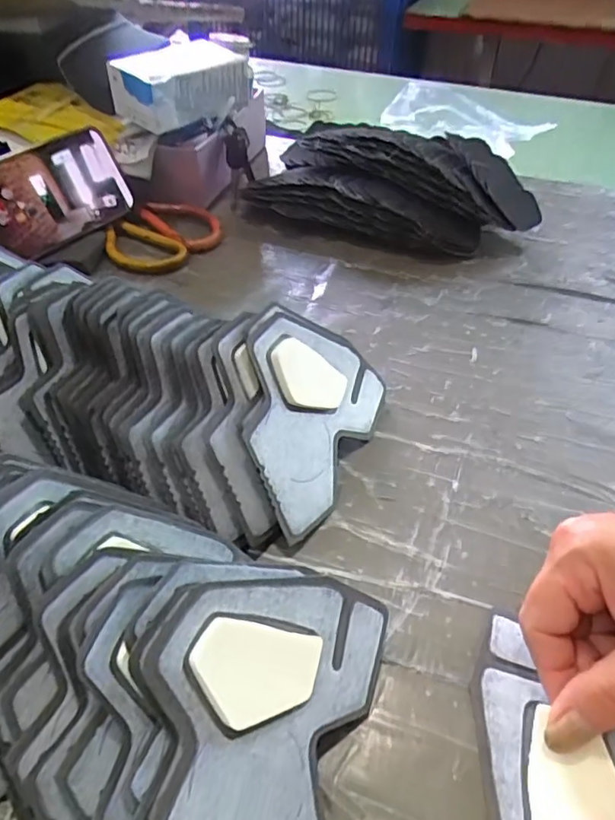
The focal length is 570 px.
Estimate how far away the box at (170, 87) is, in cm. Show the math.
Endpoints: (113, 104), (250, 69)
True size ≈ 12.6 cm
Size in pixels = √((250 - 113)² + (104 - 69)²) = 141 px
Depth = focal length × true size / size in pixels = 570 × 12.6 / 141 = 50.9 cm
